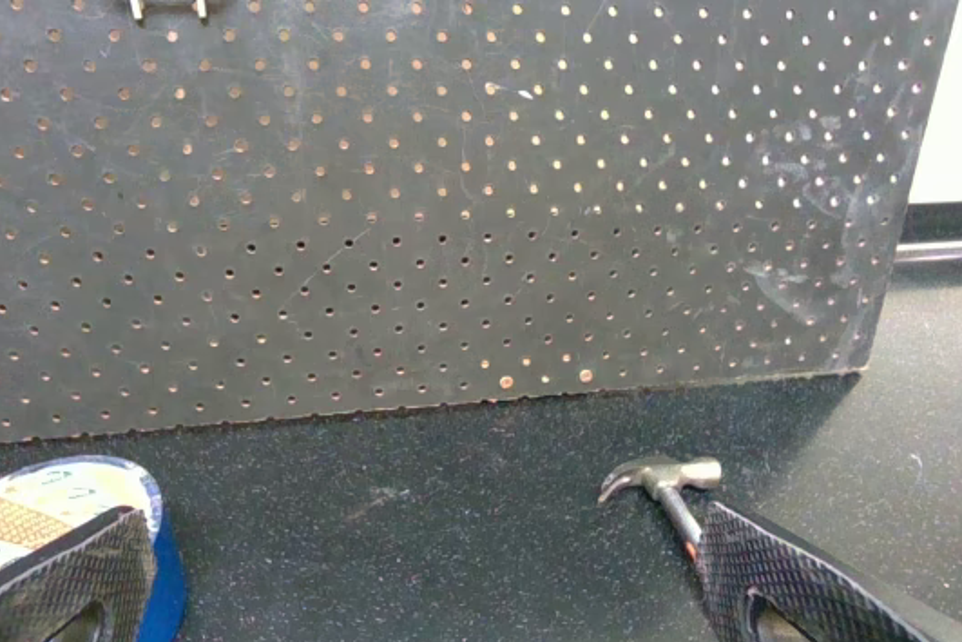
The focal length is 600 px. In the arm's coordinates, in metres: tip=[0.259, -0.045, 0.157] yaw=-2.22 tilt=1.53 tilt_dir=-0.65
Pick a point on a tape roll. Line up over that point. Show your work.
Tape roll: at (57, 492)
Going straight down, the gripper lands: below the image
Offset right in the image: about -0.154 m
Offset up in the image: about 0.104 m
Image right, in the arm's axes = (cos(yaw), sin(yaw)) = (cos(-2.22), sin(-2.22)) = (-0.605, -0.797)
Image up, in the arm's axes = (-sin(yaw), cos(yaw)) = (0.797, -0.605)
Move = offset right * image right + offset up * image up = -0.154 * (-0.605, -0.797) + 0.104 * (0.797, -0.605) = (0.176, 0.060) m
Target = tip + move = (0.259, -0.045) + (0.176, 0.060) = (0.435, 0.015) m
Distance to move = sqrt(0.176^2 + 0.060^2) = 0.186 m
Lined up to begin with (within 0.02 m)? 0.186 >= 0.02, so no
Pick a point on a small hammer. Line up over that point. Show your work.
Small hammer: at (656, 472)
Going straight down, the gripper lands: below the image
Offset right in the image: about 0.117 m
Offset up in the image: about 0.154 m
Image right, in the arm's axes = (cos(yaw), sin(yaw)) = (cos(-2.22), sin(-2.22)) = (-0.605, -0.797)
Image up, in the arm's axes = (-sin(yaw), cos(yaw)) = (0.797, -0.605)
Move = offset right * image right + offset up * image up = 0.117 * (-0.605, -0.797) + 0.154 * (0.797, -0.605) = (0.052, -0.186) m
Target = tip + move = (0.259, -0.045) + (0.052, -0.186) = (0.311, -0.231) m
Distance to move = sqrt(0.052^2 + (-0.186)^2) = 0.193 m
Lined up to begin with (within 0.02 m)? 0.193 >= 0.02, so no
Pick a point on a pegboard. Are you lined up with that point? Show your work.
Pegboard: at (287, 209)
Going straight down, the gripper lands: below the image
Offset right in the image: about -0.076 m
Offset up in the image: about 0.225 m
Image right, in the arm's axes = (cos(yaw), sin(yaw)) = (cos(-2.22), sin(-2.22)) = (-0.605, -0.797)
Image up, in the arm's axes = (-sin(yaw), cos(yaw)) = (0.797, -0.605)
Move = offset right * image right + offset up * image up = -0.076 * (-0.605, -0.797) + 0.225 * (0.797, -0.605) = (0.225, -0.076) m
Target = tip + move = (0.259, -0.045) + (0.225, -0.076) = (0.484, -0.121) m
Distance to move = sqrt(0.225^2 + (-0.076)^2) = 0.237 m
Lined up (within 0.02 m)? 0.237 >= 0.02, so no
